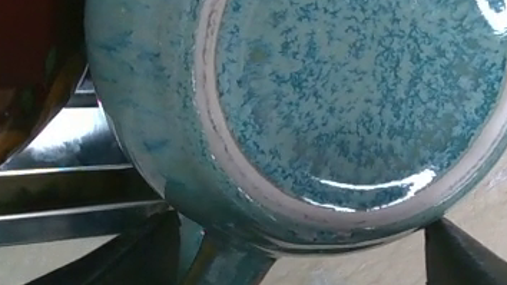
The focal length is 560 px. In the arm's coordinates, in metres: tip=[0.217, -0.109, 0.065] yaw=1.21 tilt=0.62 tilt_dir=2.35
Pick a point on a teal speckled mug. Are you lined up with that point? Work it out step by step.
Teal speckled mug: at (317, 5)
Going straight down, the gripper lands at: (261, 160)
Error right in the picture: about -0.006 m (measured in the arm's xy plane; from this camera angle, the point appears right of the landing spot)
Error up in the picture: about 0.060 m
Picture right, in the arm's axes = (cos(yaw), sin(yaw)) = (cos(1.21), sin(1.21)) = (0.353, 0.936)
Picture up, in the arm's axes = (-sin(yaw), cos(yaw)) = (-0.936, 0.353)
Move = error right * picture right + error up * picture up = -0.006 * (0.353, 0.936) + 0.060 * (-0.936, 0.353) = (-0.058, 0.016) m
Goal = tip + move = (0.217, -0.109) + (-0.058, 0.016) = (0.159, -0.093) m
Distance to move = sqrt((-0.058)^2 + 0.016^2) = 0.060 m
Lined up (within 0.02 m)? 0.060 >= 0.02, so no
